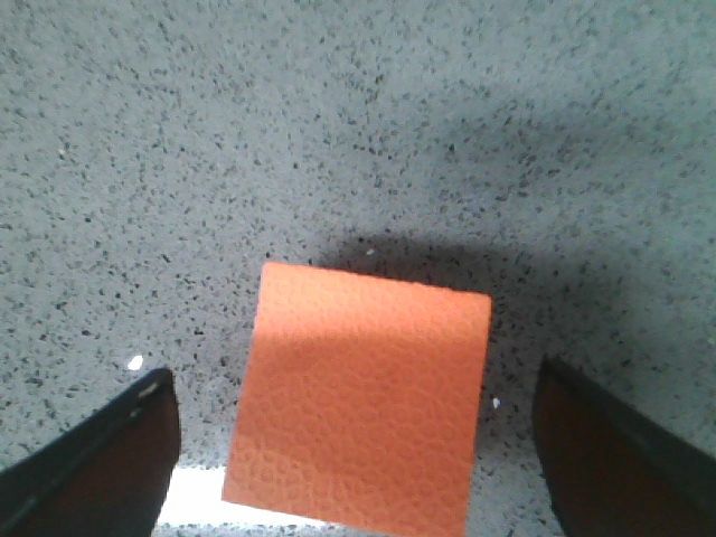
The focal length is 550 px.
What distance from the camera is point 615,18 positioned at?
0.216m

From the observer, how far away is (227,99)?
0.215 m

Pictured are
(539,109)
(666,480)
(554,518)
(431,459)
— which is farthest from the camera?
(539,109)

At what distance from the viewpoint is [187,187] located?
0.210 meters

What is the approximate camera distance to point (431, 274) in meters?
0.202

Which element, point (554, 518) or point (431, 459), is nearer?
point (431, 459)

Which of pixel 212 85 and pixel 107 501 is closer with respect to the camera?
pixel 107 501

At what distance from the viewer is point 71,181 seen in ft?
0.694

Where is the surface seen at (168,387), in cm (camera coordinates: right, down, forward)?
(-3.7, 2.6, 11.0)

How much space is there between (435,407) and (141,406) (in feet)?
0.230

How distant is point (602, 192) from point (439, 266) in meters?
0.066

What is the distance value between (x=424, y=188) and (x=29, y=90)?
0.159 meters

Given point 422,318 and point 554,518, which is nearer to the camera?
point 422,318

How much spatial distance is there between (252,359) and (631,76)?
0.582 ft

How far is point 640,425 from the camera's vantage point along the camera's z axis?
0.289 feet

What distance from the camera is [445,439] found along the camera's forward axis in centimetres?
13.5

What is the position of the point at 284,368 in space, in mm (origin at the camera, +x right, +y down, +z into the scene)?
(-18, 28, 138)

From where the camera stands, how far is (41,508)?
69mm

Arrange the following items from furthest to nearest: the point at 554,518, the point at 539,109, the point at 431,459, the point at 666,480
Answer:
1. the point at 539,109
2. the point at 554,518
3. the point at 431,459
4. the point at 666,480

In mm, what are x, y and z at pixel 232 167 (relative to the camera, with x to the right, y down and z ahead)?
(-47, -34, 211)

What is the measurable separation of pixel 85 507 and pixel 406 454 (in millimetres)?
76

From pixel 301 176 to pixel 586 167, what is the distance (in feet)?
0.350

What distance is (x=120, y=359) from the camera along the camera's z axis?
0.658ft
